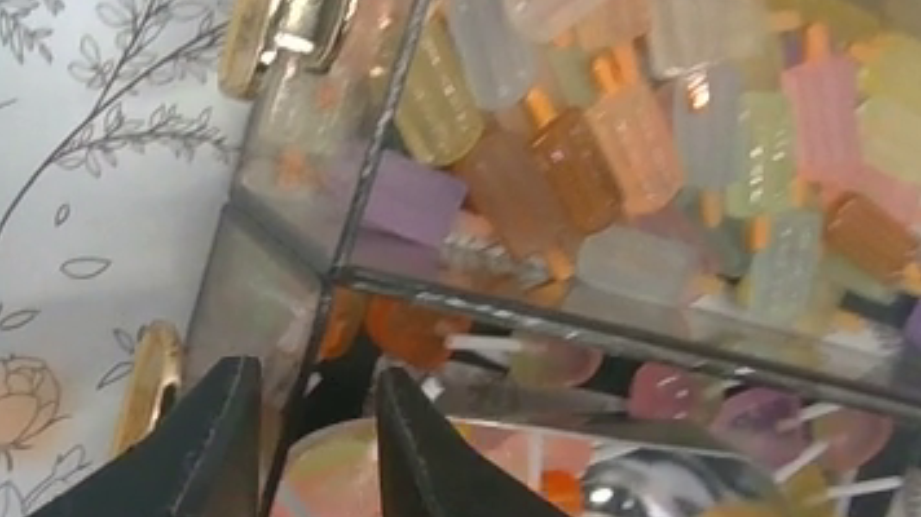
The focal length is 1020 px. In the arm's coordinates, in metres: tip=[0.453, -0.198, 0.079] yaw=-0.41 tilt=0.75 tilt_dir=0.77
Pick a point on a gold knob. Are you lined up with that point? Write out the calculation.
Gold knob: pixel (153, 381)
Going straight down, the gripper lands at: (291, 366)
Error right in the image: about -0.015 m
Error up in the image: about -0.014 m
Image right, in the arm's axes = (cos(yaw), sin(yaw)) = (cos(-0.41), sin(-0.41)) = (0.917, -0.399)
Image up, in the arm's axes = (-sin(yaw), cos(yaw)) = (0.399, 0.917)
Move = error right * image right + error up * image up = -0.015 * (0.917, -0.399) + (-0.014) * (0.399, 0.917) = (-0.019, -0.007) m
Target = tip + move = (0.453, -0.198) + (-0.019, -0.007) = (0.434, -0.205) m
Length of the move = sqrt((-0.019)^2 + (-0.007)^2) = 0.02025 m
Lined up (within 0.02 m)? 0.02025 >= 0.02, so no
